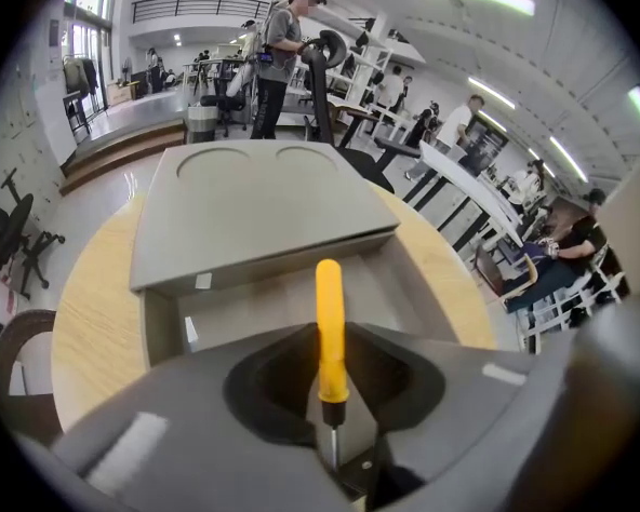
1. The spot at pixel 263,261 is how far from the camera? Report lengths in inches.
4.4 inches.
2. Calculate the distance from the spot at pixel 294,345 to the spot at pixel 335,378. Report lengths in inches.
2.0 inches.
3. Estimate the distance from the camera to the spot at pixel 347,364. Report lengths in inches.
4.0 inches.
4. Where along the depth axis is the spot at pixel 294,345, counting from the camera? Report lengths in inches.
3.1 inches.
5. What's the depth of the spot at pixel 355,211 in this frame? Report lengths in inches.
6.1 inches.
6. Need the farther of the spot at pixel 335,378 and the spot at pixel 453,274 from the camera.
The spot at pixel 453,274.
